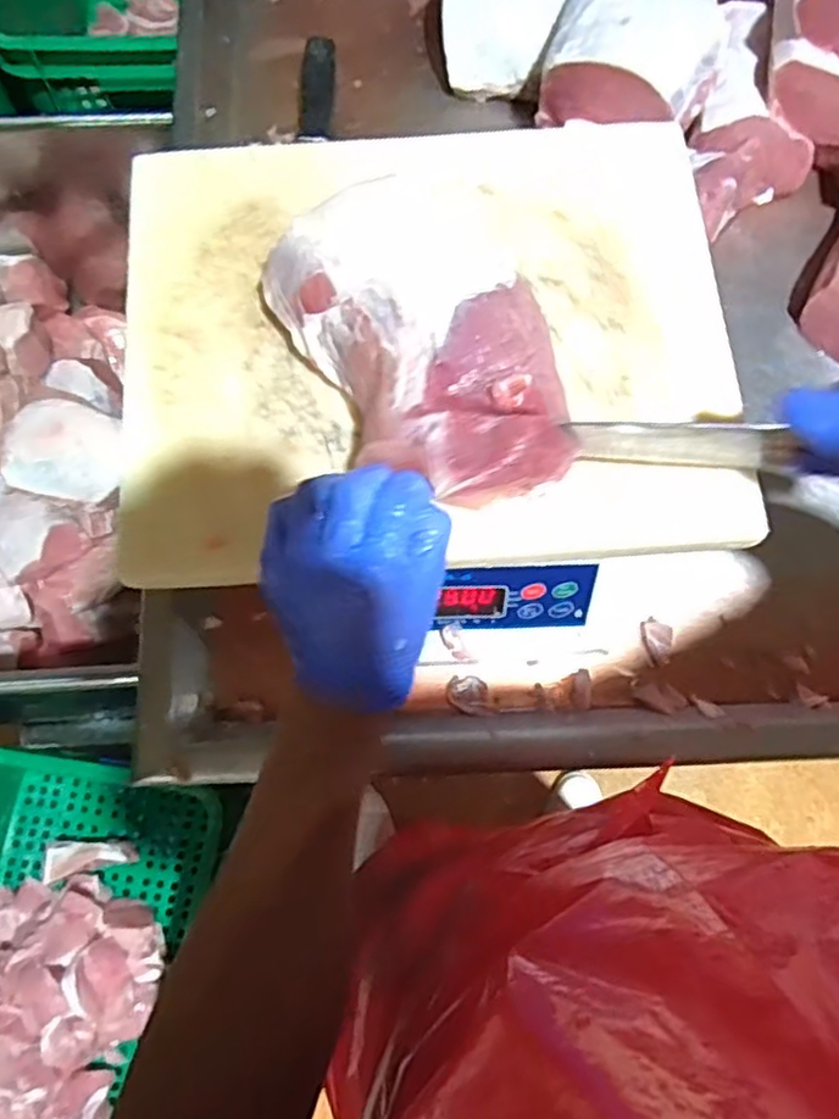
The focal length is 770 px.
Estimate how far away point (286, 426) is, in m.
0.463
